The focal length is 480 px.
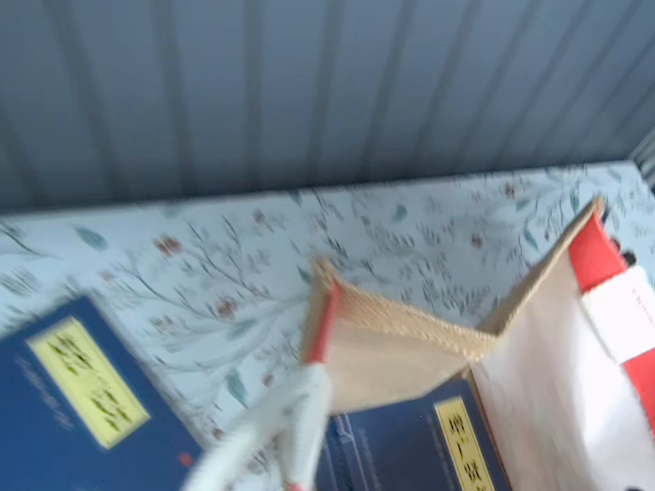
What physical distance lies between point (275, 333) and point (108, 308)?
0.127m

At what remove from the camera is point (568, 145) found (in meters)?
0.566

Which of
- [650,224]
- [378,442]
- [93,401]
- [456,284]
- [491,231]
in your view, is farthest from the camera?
[650,224]

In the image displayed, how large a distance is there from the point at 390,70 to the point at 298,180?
0.155 meters

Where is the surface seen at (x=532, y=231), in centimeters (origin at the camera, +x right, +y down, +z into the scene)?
(24.2, -1.5, 53.1)

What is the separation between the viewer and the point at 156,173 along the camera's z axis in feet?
1.591

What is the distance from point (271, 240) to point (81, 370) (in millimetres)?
170

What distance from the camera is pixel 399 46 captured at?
0.405 meters

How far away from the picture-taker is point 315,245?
489mm

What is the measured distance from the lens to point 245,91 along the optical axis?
42.4 centimetres

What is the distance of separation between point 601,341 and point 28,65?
39.9 centimetres

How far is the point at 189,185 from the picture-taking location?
1.655 feet

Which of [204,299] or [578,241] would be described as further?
[204,299]

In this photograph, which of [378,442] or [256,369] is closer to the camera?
[378,442]

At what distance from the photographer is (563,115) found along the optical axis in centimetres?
51.7

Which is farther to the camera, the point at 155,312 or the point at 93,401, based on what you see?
the point at 155,312

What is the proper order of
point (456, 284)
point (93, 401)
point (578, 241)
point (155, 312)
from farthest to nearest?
point (456, 284), point (155, 312), point (93, 401), point (578, 241)

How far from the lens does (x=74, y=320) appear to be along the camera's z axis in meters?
0.424

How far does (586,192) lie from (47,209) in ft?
1.900

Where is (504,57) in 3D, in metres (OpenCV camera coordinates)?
(0.167, -0.168, 0.430)

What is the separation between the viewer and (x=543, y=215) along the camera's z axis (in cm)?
54.6

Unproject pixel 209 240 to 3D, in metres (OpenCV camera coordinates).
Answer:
(-0.099, -0.004, 0.479)

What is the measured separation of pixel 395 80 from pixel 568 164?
0.316m
